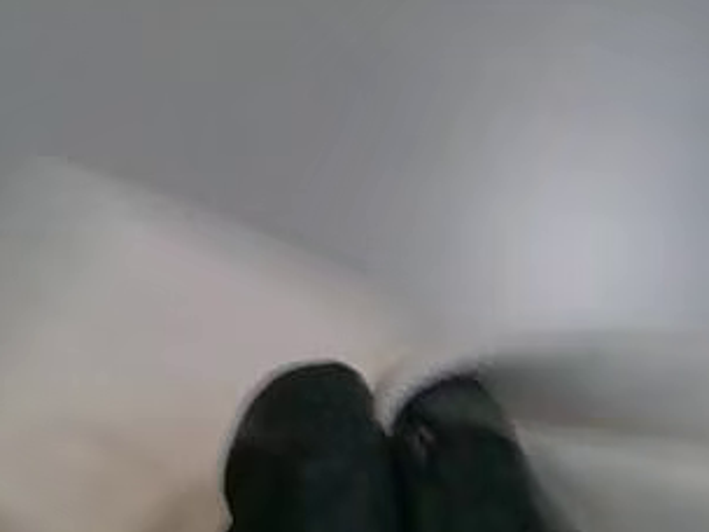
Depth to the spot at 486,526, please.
About 6.5 cm
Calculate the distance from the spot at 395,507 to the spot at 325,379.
About 2.2 cm
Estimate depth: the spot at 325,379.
About 9.0 cm
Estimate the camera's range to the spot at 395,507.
About 7.0 cm
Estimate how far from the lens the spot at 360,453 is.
About 7.4 cm
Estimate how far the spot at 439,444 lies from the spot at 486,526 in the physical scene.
About 1.1 cm
